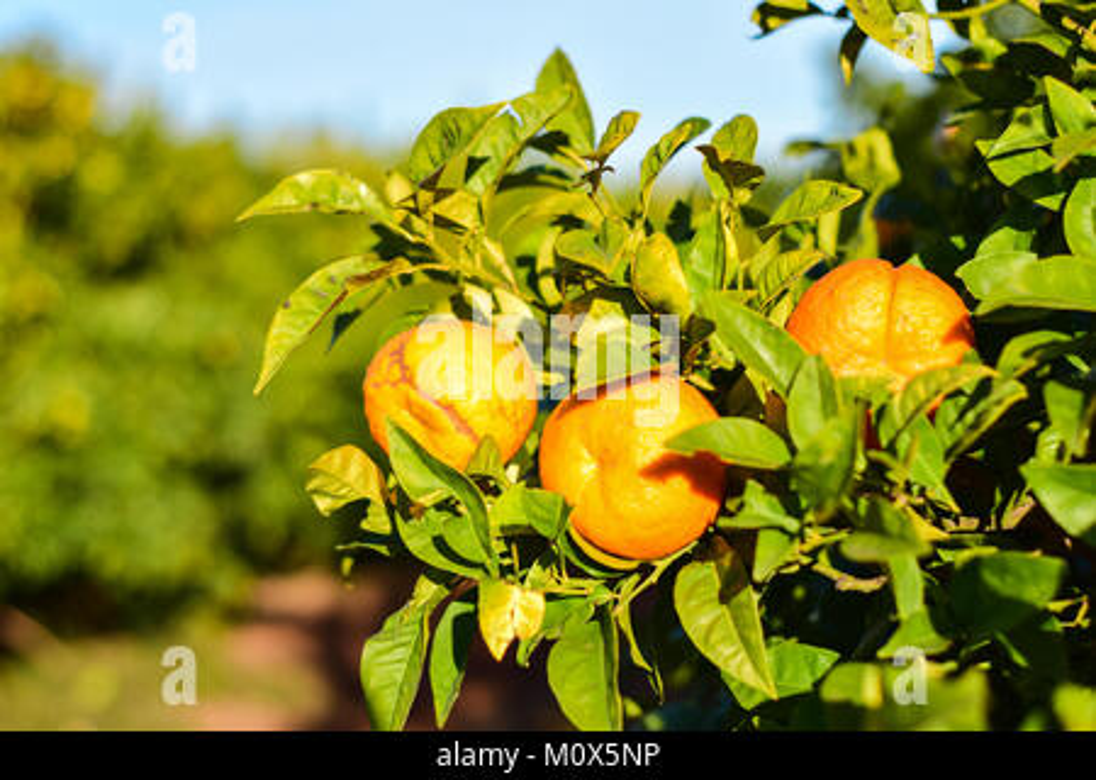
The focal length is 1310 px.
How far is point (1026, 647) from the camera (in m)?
0.46
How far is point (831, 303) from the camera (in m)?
0.52
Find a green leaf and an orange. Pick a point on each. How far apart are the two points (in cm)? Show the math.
Green leaf: pixel (320, 305), depth ≈ 56.2 cm
Orange: pixel (882, 322), depth ≈ 51.4 cm
Difference across the image ≈ 22.9 cm
Depth difference = 56.2 - 51.4 = 4.8 cm
Distance = sqrt(difference across the image^2 + depth difference^2) = sqrt(22.9^2 + 4.8^2) = 23.4 cm
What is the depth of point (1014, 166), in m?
0.54
